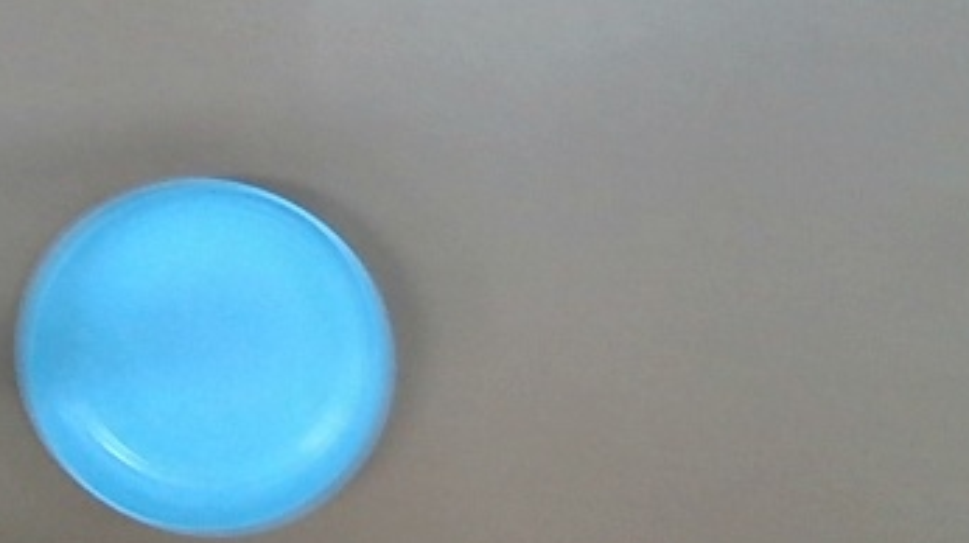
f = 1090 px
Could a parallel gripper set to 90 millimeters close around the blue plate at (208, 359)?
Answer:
no
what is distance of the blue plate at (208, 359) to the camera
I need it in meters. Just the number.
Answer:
0.599
